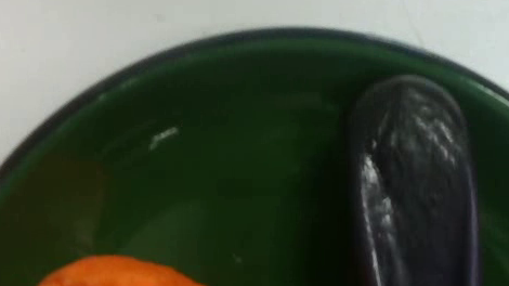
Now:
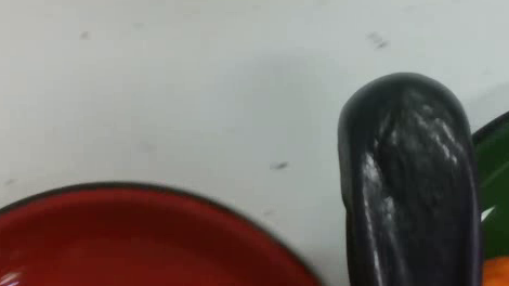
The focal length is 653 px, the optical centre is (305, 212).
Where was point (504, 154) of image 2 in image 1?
[147, 128]
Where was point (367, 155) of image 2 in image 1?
moved
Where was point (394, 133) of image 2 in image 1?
moved
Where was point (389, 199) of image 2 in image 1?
moved
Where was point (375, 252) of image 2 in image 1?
moved
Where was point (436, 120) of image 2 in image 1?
moved
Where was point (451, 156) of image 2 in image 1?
moved
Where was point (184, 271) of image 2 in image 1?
out of view
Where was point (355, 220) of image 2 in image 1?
moved
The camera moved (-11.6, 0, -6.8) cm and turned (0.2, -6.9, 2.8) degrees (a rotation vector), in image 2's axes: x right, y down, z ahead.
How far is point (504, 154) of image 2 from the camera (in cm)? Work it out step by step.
Match in image 1: (147, 128)
Lens distortion: small
With the camera's turn undone = (147, 128) rotated by (-0.2, 6.9, -2.8) degrees = (225, 138)
Disparity in x = 225 - 504 = -279 px
Pixels from centre = 225 - 305 = -80 px
Depth = (focal length * move right - pixels from centre * move ahead) / disparity = (653 * (-11.6) - (-80) * (-6.8)) / (-279) = (-7574.8 - 544) / (-279) = -8118.8 / (-279) = 29.1 cm
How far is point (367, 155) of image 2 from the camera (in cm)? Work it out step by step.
Match in image 1: it moved, so can't triangulate
Estimated depth ≈ 15.7 cm
